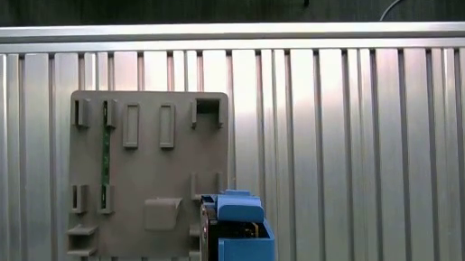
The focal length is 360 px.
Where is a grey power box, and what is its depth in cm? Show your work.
Position in the image: (148, 152)
Edges: (146, 255), (149, 92)
Size in pixels = √((149 - 146)² + (255 - 92)²) = 163 px
Actual size ≈ 21.3 cm
Distance from the camera = focal length · actual size / size in pixels = 360 · 21.3 / 163 = 47.0 cm
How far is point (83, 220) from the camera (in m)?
0.460
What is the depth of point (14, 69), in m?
0.470
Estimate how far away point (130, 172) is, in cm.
46.4
